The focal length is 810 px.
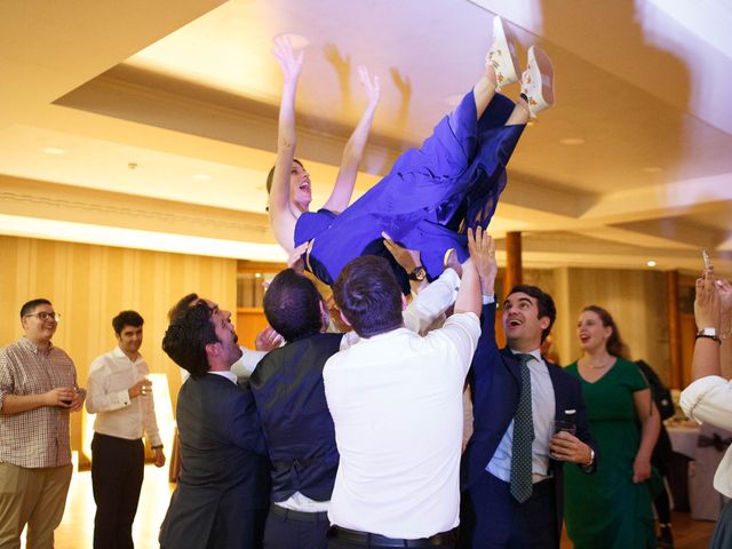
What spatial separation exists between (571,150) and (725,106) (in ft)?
6.91

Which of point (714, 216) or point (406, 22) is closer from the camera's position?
point (406, 22)

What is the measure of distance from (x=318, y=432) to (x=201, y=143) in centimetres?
391

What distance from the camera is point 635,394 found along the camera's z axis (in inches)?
173

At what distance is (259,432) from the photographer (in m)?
2.53

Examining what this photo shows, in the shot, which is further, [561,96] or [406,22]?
[561,96]

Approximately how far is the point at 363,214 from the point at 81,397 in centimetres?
258

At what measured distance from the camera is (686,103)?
479cm

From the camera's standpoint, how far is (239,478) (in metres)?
2.64

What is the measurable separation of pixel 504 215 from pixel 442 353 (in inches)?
287

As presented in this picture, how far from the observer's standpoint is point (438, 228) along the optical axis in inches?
101

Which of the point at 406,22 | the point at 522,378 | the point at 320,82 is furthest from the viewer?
the point at 320,82

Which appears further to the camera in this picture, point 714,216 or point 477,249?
point 714,216

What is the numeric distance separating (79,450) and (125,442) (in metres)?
6.16

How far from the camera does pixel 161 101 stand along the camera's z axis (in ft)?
18.1

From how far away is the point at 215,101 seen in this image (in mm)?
5773

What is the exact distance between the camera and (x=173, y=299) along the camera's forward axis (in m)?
11.6

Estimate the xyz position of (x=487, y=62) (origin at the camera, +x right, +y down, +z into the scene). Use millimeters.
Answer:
(371, -646, 2471)

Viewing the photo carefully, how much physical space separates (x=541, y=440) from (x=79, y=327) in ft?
29.2

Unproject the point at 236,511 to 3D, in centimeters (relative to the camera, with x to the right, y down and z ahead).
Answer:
(-42, 77, 264)

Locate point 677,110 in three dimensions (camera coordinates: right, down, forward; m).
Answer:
(2.30, -1.21, 5.98)

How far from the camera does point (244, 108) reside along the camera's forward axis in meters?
5.91

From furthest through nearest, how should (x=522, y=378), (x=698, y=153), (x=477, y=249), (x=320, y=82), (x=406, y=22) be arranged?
(x=698, y=153) → (x=320, y=82) → (x=406, y=22) → (x=522, y=378) → (x=477, y=249)
